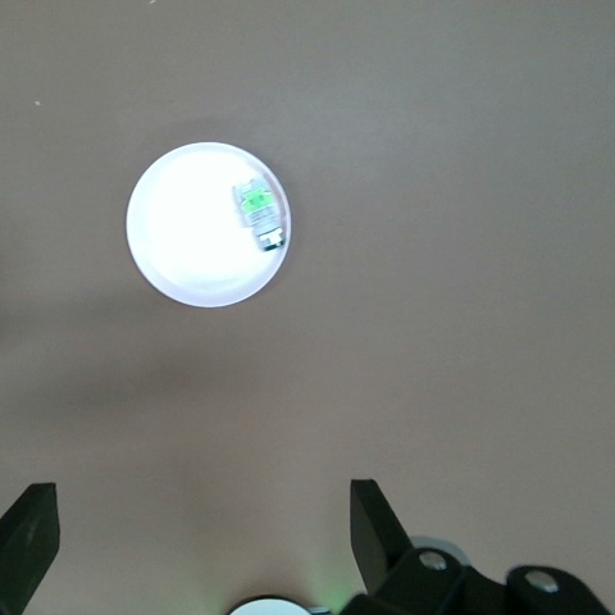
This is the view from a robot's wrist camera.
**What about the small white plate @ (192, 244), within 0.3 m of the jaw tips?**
no

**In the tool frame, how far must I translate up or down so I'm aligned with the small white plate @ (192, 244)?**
0.087 m up

